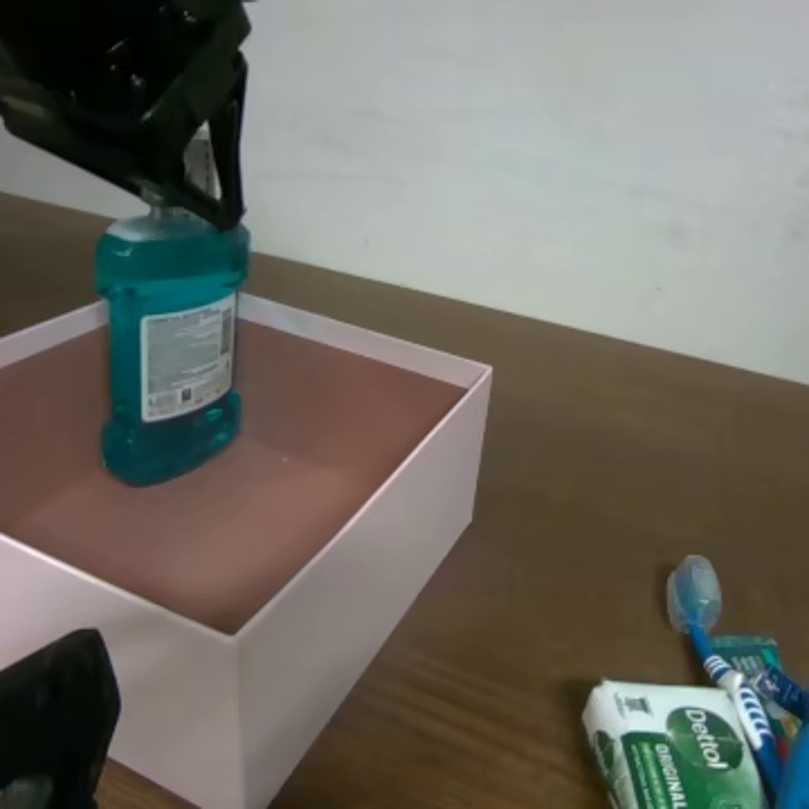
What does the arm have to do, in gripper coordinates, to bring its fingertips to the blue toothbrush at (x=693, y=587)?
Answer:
Right: 10.2 cm, down: 14.4 cm and forward: 19.6 cm
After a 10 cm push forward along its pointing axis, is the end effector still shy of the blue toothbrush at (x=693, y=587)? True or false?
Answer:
True
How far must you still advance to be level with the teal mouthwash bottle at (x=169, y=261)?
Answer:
25.8 cm
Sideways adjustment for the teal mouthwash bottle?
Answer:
Left: 13.8 cm
